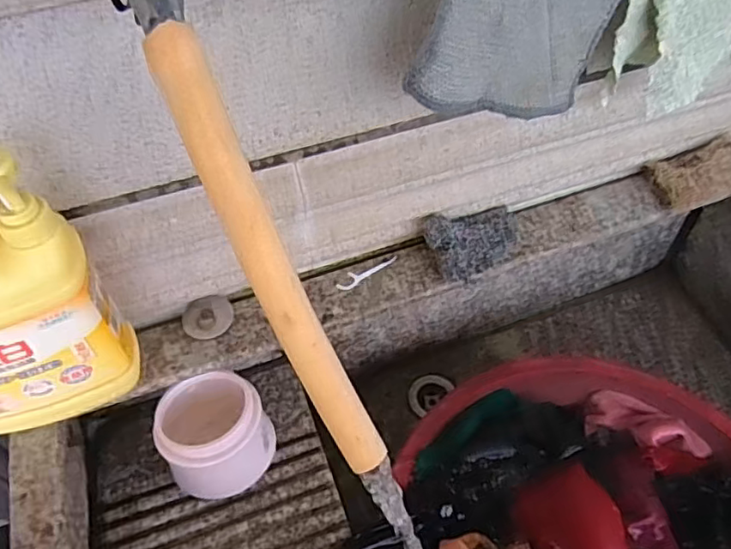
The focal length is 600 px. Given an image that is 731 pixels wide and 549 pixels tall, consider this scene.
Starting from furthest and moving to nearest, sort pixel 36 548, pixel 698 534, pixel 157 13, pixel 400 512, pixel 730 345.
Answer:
pixel 730 345
pixel 698 534
pixel 36 548
pixel 400 512
pixel 157 13

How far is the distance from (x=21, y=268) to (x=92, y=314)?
0.07 metres

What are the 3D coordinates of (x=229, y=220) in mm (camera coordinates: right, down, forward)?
(-61, -24, 272)

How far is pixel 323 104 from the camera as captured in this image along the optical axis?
455 millimetres

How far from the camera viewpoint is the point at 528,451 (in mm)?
556

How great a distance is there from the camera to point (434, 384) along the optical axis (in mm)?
754

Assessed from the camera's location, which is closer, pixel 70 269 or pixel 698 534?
pixel 70 269

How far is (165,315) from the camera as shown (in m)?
0.57

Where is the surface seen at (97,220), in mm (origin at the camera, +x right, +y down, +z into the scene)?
(-204, -41, 457)

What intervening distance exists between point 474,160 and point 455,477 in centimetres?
28.7

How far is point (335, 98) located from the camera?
1.495 ft

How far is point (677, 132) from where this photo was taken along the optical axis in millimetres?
622

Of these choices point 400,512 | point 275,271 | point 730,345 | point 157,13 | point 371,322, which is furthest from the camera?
point 730,345

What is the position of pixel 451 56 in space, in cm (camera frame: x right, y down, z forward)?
(5.4, -13.6, 37.5)

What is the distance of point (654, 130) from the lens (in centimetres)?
61.2

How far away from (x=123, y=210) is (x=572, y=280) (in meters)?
0.54

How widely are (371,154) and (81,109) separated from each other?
21.8cm

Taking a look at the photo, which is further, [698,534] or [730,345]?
[730,345]

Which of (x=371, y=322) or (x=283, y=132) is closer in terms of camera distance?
(x=283, y=132)

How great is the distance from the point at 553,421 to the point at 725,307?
315 millimetres

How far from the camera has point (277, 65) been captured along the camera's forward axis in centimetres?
42.0

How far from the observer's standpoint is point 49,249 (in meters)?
0.39

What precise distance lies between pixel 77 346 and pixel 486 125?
1.215ft
